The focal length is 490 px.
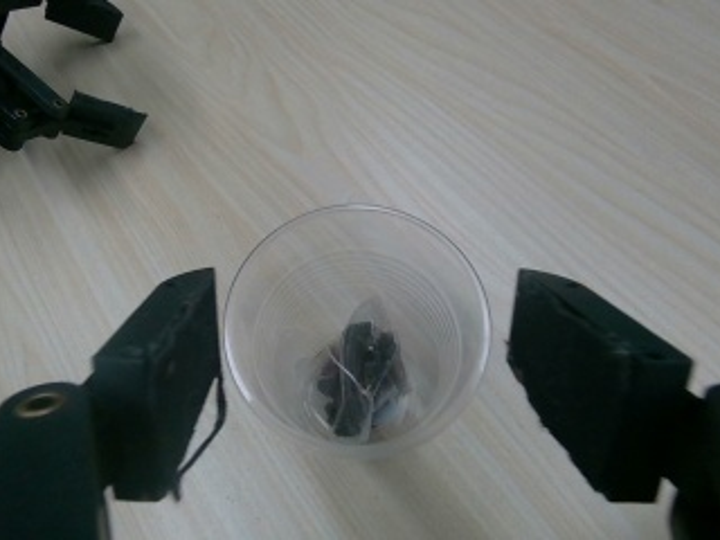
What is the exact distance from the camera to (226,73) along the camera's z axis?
30.0 centimetres

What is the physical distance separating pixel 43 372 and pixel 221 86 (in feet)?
0.62

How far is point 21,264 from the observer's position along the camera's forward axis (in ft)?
0.79

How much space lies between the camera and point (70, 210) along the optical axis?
25.5 cm

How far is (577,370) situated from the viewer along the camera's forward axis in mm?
82

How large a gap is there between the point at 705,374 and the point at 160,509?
23.5 centimetres

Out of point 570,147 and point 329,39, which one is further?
point 329,39

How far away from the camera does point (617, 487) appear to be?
7.7 centimetres

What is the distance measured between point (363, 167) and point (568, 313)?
196 millimetres

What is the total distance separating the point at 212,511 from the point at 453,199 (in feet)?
0.60

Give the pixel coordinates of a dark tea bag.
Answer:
(358, 376)

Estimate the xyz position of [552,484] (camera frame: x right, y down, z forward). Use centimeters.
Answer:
(7.6, 8.5, 19.9)

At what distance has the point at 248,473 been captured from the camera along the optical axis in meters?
0.20

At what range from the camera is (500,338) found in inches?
8.91

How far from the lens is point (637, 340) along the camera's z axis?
0.247 feet

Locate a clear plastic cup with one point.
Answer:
[356, 327]

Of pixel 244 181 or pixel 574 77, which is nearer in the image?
pixel 244 181

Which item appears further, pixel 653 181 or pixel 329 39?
pixel 329 39

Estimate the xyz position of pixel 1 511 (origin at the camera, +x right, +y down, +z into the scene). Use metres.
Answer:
(-0.036, 0.024, 0.046)
